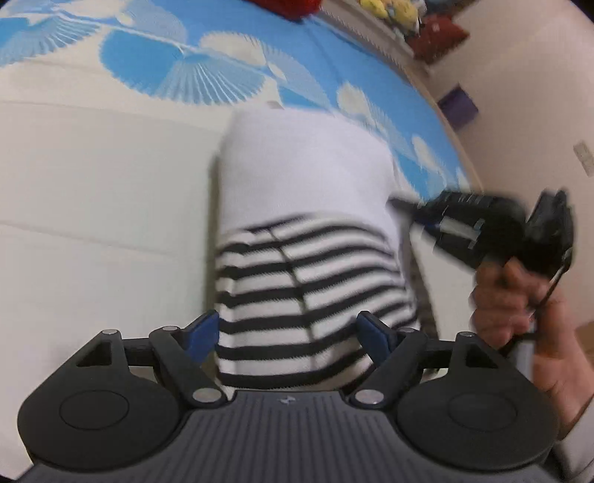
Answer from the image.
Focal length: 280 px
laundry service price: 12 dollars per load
Of the spot at (190, 34) and the spot at (251, 207), which is a longer way from the camera?
Answer: the spot at (190, 34)
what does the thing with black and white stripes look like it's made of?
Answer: soft fabric
Let me check the distance from the spot at (251, 207) to the striped garment near (308, 237). A rough figure will do.
Answer: approximately 0.05 metres
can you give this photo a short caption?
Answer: robot gripper reaching for folded clothing
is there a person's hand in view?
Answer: yes, on the right
Which of the striped garment near (308, 237) and the spot at (254, 71) is at the greater distance from the camera?
Answer: the spot at (254, 71)
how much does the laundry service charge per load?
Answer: it charges 12 dollars per load.
